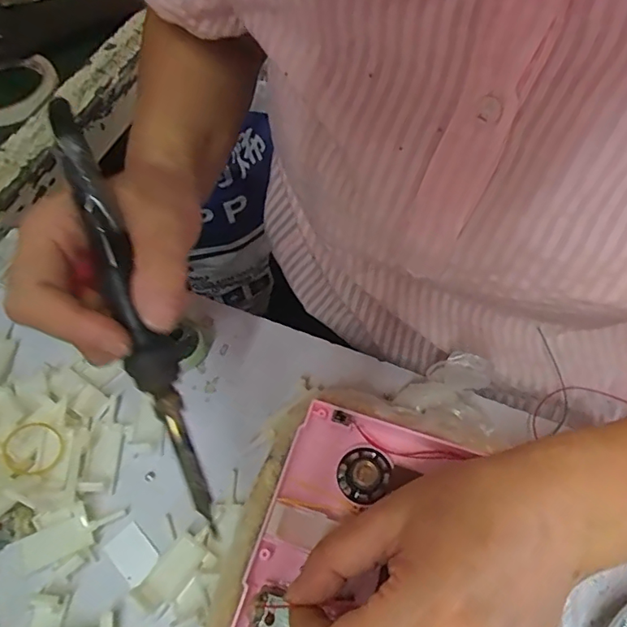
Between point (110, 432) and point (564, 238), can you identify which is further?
point (110, 432)

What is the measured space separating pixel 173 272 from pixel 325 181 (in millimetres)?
106

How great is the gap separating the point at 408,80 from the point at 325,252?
153mm

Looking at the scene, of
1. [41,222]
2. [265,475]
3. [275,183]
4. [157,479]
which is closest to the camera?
[41,222]

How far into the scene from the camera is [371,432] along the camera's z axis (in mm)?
276

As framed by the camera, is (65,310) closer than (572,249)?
Yes

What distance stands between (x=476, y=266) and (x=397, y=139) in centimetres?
7.2

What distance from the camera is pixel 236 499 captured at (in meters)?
0.29

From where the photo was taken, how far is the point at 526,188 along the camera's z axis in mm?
215

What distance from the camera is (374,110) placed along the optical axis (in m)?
0.24

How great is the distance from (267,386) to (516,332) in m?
0.17

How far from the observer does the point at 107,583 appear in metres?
0.27

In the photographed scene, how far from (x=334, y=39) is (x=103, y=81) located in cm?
32.5

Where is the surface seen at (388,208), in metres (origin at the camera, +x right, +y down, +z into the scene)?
(0.037, -0.052, 0.251)

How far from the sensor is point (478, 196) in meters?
0.23

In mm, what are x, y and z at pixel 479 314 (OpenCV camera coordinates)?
(112, 1, 344)

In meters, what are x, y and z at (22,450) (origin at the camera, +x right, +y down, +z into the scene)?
(-0.167, 0.079, 0.292)

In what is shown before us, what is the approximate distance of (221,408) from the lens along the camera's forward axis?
32.4 cm

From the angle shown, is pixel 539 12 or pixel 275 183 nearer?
pixel 539 12

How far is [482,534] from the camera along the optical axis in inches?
7.20

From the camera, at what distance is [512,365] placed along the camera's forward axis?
34.1 centimetres

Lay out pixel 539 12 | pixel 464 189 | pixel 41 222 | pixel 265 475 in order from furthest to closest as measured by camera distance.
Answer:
1. pixel 265 475
2. pixel 464 189
3. pixel 41 222
4. pixel 539 12

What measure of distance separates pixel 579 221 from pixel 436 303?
0.433 ft
